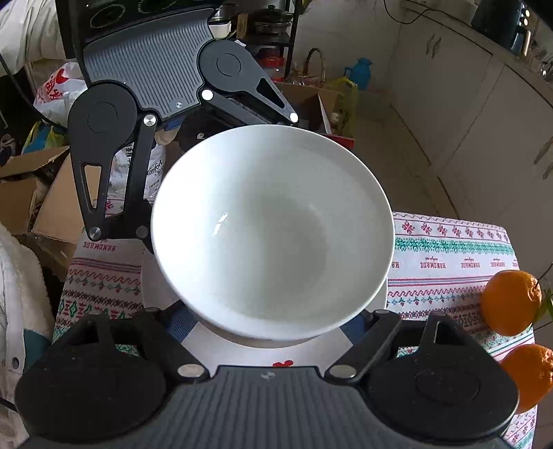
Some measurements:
**Question:** Between the point at (257,328) and the point at (337,108), what's the distance?
(A) 256.5 cm
(B) 1218.1 cm
(C) 559.0 cm
(D) 117.7 cm
**Answer:** D

**Question:** Please identify which of the point at (257,328) and the point at (398,134) is nearest the camera.
(A) the point at (257,328)
(B) the point at (398,134)
**Answer:** A

**Question:** Please determine how far apart the point at (164,207) and the point at (80,190) are.
(A) 5.6 cm
(B) 3.7 cm
**Answer:** A

